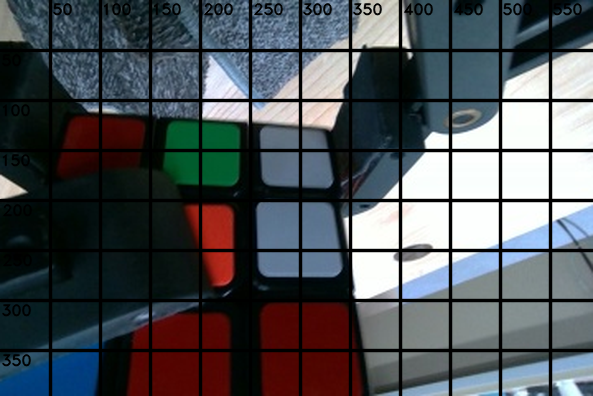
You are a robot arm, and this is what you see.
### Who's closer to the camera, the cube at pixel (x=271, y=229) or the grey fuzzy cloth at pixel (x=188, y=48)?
The cube is closest.

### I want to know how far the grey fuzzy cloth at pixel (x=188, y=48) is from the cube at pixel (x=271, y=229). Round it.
I'd say 0.16 meters.

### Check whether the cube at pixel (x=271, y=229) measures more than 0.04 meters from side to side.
no

